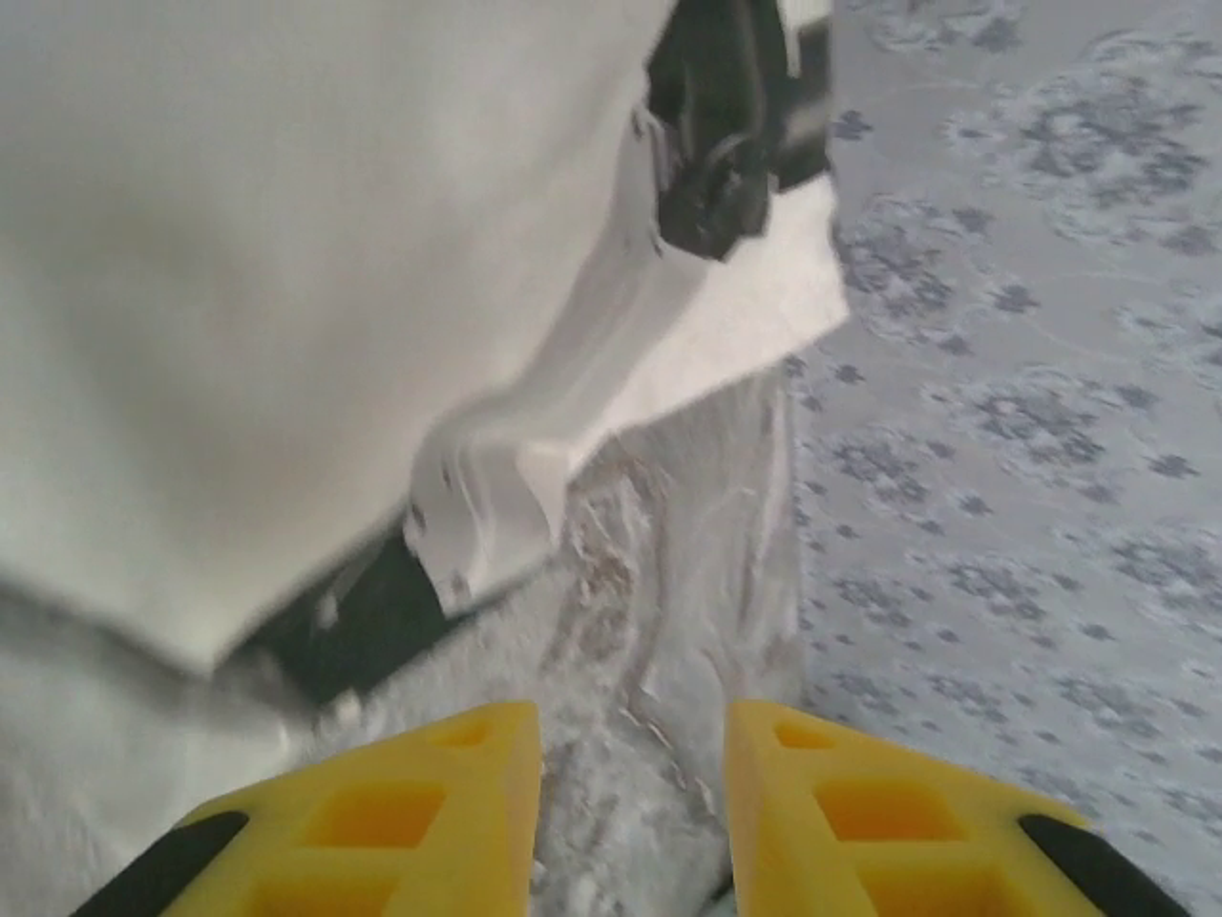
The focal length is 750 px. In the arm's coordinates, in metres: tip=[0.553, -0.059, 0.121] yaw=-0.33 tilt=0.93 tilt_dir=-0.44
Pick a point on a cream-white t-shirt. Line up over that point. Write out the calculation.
Cream-white t-shirt: pixel (251, 287)
Spot straight below the gripper: (343, 562)
Offset right in the picture ≈ -0.003 m
Offset up in the picture ≈ 0.048 m
Picture right, in the arm's axes = (cos(yaw), sin(yaw)) = (cos(-0.33), sin(-0.33)) = (0.946, -0.324)
Picture up, in the arm's axes = (-sin(yaw), cos(yaw)) = (0.324, 0.946)
Move = offset right × picture right + offset up × picture up = -0.003 × (0.946, -0.324) + 0.048 × (0.324, 0.946) = (0.013, 0.046) m
Target = tip + move = (0.553, -0.059) + (0.013, 0.046) = (0.566, -0.013) m
Distance to move = √(0.013² + 0.046²) = 0.048 m
Lined up before moving (within 0.02 m)? 0.048 ≥ 0.02, so no
